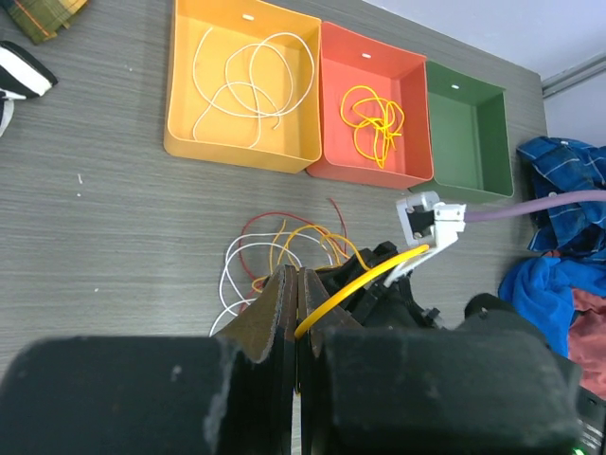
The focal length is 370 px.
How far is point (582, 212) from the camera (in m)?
0.622
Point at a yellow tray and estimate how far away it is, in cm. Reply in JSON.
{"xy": [295, 114], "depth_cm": 52.1}
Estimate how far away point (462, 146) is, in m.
0.668
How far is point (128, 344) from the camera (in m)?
0.033
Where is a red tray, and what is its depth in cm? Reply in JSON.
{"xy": [417, 133], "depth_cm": 57.2}
